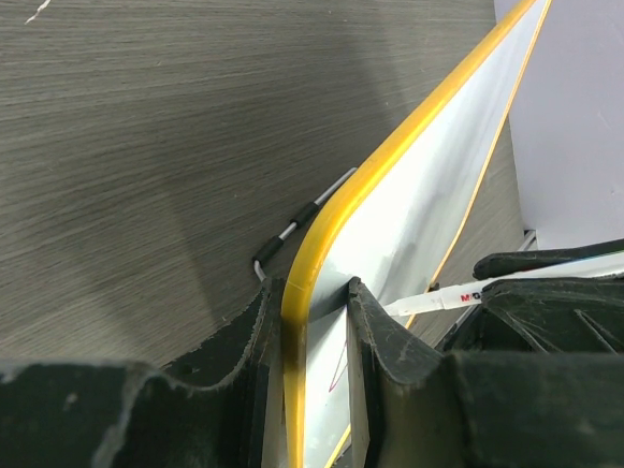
The range from the camera to the spot at pixel (213, 27) is 28.5 cm.
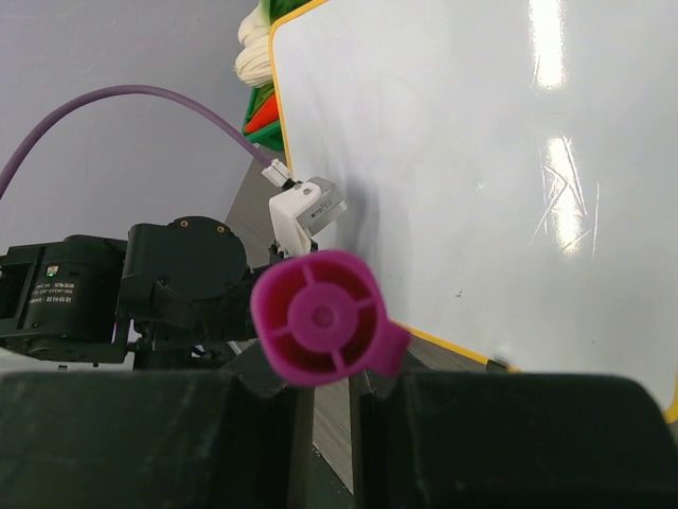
The range from the camera to the spot at pixel (462, 50) is 24.3 cm.
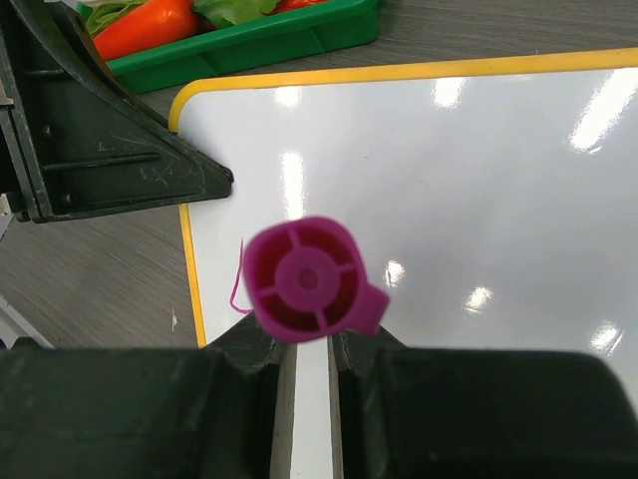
The range from the camera to the spot at pixel (491, 82) is 13.7 cm.
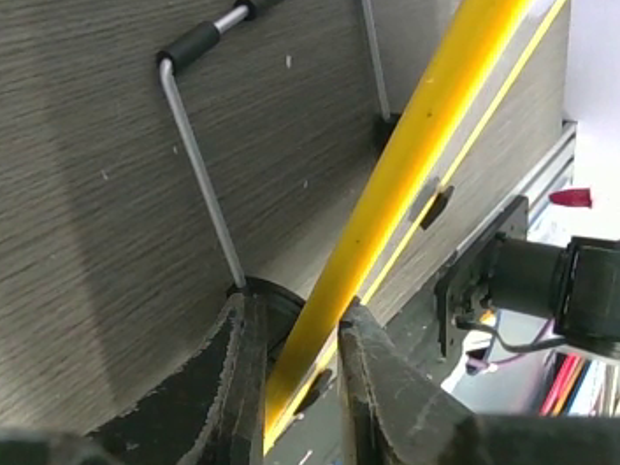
The range from the camera to the spot at pixel (371, 20) is 36.3 cm.
